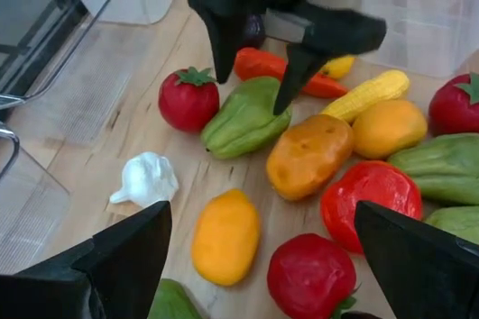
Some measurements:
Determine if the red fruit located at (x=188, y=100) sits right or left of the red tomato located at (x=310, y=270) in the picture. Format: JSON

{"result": "left"}

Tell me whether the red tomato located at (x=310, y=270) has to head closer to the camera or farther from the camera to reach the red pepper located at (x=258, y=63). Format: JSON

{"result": "farther"}

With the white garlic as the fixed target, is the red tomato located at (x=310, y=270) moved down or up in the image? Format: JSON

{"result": "up"}

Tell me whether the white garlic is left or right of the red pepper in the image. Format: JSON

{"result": "left"}

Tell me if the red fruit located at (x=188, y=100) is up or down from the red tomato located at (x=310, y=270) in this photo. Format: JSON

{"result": "up"}

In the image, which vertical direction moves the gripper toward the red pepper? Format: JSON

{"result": "up"}

